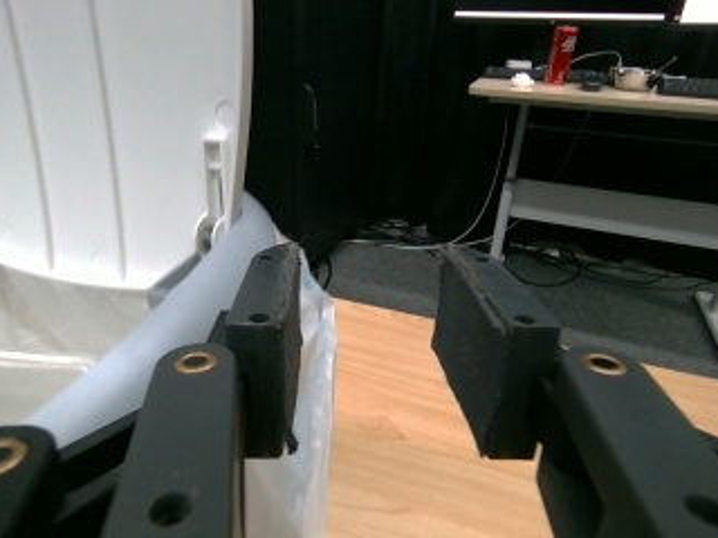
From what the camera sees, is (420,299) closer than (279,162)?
No

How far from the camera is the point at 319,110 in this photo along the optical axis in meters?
1.597

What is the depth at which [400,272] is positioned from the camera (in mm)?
1906

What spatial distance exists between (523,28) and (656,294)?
1.060 metres

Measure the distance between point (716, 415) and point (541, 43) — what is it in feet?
5.189

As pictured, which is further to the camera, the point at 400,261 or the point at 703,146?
the point at 400,261

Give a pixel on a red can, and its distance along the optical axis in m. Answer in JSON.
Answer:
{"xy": [562, 54], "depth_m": 1.316}

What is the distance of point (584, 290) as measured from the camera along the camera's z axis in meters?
1.840

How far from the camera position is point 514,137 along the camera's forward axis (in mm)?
1673

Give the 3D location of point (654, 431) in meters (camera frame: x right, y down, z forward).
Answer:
(0.034, 0.019, 0.059)

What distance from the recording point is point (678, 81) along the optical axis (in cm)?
133.7

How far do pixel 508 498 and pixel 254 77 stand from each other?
4.545 feet

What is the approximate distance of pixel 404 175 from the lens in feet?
7.142

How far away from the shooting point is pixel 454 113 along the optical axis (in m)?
1.943

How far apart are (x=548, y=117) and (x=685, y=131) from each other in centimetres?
39.7

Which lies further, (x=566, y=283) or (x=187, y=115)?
(x=566, y=283)

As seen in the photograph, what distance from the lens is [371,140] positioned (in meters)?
2.086

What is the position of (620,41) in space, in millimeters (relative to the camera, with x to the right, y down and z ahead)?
(835, -731, 1606)
